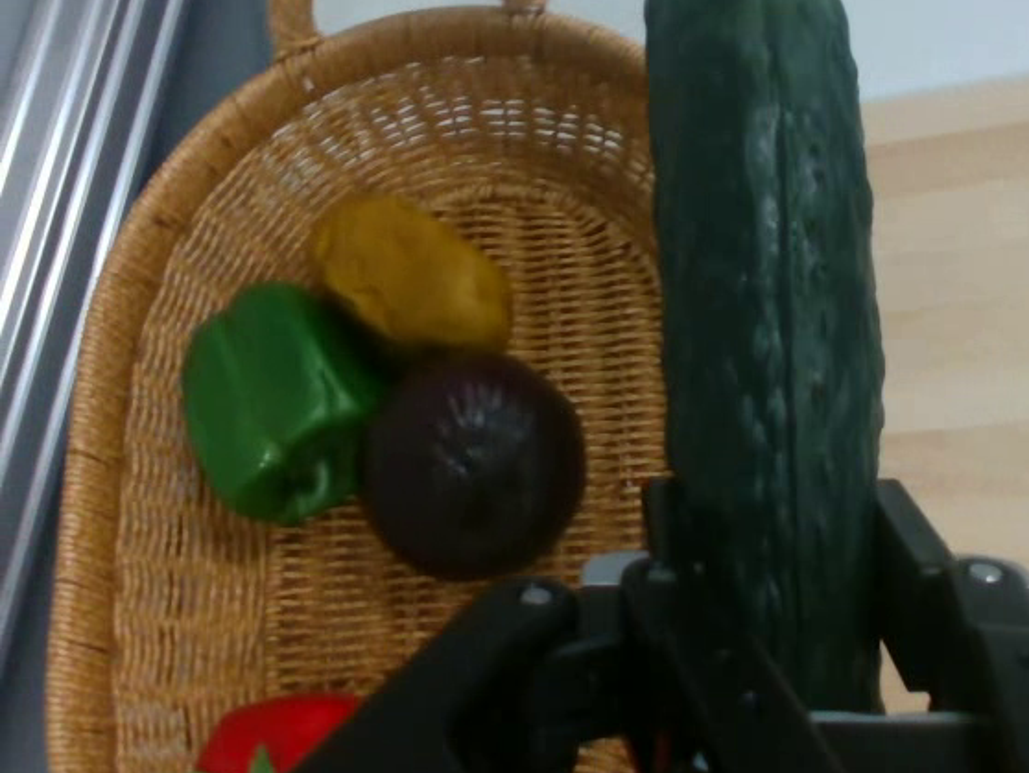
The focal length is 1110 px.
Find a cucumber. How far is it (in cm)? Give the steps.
Pixel: (768, 301)
Opposite edges: (664, 308), (874, 296)
Span in the image = √((874 − 664)² + (308 − 296)²) = 210 px
Real span ≈ 3.0 cm
Depth = focal length × real span ÷ span in the image = 1110 × 3.0 ÷ 210 = 15.9 cm
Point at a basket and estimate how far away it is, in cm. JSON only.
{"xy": [166, 635], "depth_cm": 42.3}
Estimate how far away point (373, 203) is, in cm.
43.0
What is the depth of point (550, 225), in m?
0.47
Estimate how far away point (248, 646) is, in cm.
43.4
